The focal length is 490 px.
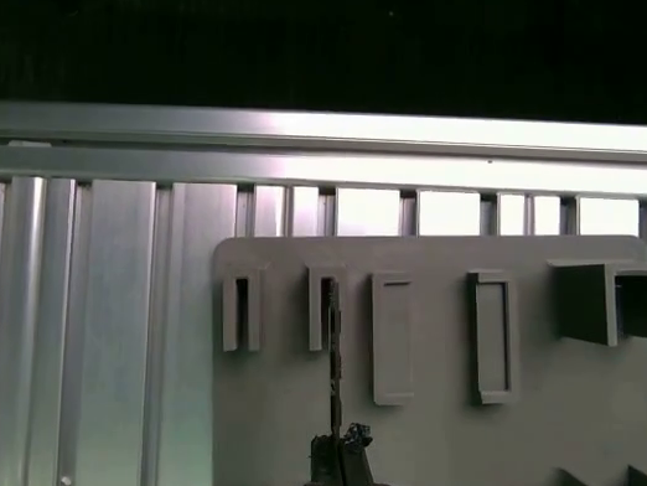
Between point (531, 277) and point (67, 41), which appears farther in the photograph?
point (67, 41)

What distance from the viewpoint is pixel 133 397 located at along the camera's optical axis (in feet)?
0.74

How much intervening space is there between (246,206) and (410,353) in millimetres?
104

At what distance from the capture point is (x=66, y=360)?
0.744 feet

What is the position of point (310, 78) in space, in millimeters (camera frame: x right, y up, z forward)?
(-28, 348, 1044)

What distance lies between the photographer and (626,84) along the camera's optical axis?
1.07 m

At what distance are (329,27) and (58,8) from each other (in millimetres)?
583

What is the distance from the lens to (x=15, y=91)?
1016 millimetres

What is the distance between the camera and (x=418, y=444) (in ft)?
0.74

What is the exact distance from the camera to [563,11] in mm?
1083

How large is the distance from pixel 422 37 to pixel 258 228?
964 millimetres

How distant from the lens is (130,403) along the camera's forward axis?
8.92 inches

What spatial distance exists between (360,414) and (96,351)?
0.13m

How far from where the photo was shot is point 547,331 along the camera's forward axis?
0.766 feet

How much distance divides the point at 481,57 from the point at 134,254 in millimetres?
1020

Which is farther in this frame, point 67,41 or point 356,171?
point 67,41

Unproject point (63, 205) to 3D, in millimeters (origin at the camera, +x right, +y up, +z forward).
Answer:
(-125, 18, 232)

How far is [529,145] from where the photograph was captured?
24.4 centimetres

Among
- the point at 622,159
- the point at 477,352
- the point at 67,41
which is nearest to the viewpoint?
the point at 477,352

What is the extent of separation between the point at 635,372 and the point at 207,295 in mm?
206

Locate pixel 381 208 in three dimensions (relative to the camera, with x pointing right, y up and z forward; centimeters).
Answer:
(2.8, 1.6, 23.9)

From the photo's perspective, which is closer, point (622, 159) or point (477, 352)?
point (477, 352)

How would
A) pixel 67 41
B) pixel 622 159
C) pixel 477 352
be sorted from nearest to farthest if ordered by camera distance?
pixel 477 352 → pixel 622 159 → pixel 67 41
